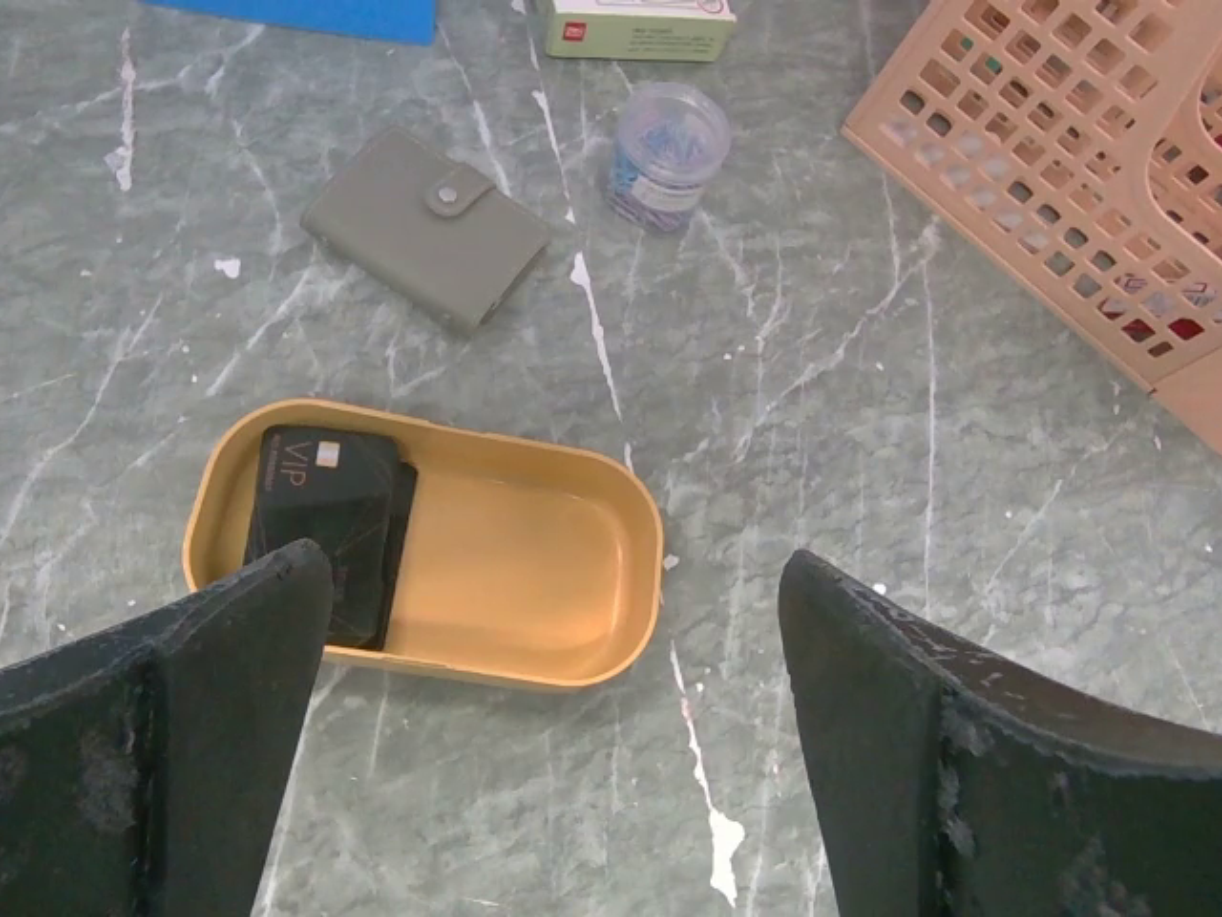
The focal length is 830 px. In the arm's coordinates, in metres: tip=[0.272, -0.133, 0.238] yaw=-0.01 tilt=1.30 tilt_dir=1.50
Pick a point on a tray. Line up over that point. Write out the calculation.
Tray: pixel (543, 554)
Where the gripper would land: (441, 707)
Error right in the image: about 0.040 m
Error up in the image: about 0.069 m
Image right, in the arm's axes = (cos(yaw), sin(yaw)) = (cos(-0.01), sin(-0.01)) = (1.000, -0.010)
Image up, in the arm's axes = (-sin(yaw), cos(yaw)) = (0.010, 1.000)
Move = error right * image right + error up * image up = 0.040 * (1.000, -0.010) + 0.069 * (0.010, 1.000) = (0.041, 0.069) m
New position = tip + move = (0.272, -0.133) + (0.041, 0.069) = (0.313, -0.064) m
Length of the move = sqrt(0.041^2 + 0.069^2) = 0.080 m
Lined up before the move (within 0.02 m)? 0.080 >= 0.02, so no
